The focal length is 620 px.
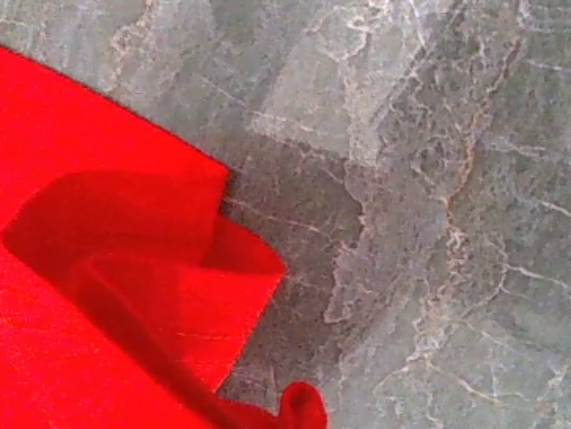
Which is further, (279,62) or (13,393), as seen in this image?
(13,393)

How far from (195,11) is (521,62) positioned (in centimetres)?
6.9

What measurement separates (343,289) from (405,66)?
5.1cm

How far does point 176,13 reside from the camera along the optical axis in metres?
0.14

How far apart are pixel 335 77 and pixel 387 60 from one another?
0.01 metres

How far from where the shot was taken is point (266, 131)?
0.455 feet

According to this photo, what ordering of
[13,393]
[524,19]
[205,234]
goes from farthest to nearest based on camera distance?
1. [13,393]
2. [205,234]
3. [524,19]

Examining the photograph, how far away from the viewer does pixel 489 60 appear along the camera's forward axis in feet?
0.40

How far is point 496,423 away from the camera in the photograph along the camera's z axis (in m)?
0.14

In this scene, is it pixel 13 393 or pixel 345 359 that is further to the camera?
pixel 13 393

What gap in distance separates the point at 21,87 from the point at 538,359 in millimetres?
137

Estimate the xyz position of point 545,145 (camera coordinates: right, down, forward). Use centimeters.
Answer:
(5.1, -1.4, 12.2)

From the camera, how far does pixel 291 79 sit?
13.4cm

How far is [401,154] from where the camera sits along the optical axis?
5.14 inches

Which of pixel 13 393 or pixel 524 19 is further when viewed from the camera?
pixel 13 393

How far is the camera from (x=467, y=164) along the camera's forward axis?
0.13 meters

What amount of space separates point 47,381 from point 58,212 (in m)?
0.04

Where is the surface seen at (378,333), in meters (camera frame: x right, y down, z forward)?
(0.022, 0.028, 0.142)

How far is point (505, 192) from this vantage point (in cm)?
12.6

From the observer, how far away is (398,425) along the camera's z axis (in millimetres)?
146

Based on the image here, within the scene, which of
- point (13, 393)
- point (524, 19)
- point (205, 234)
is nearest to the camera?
point (524, 19)

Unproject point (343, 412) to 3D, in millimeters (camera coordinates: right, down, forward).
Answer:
(14, 49, 149)

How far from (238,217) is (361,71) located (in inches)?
1.72
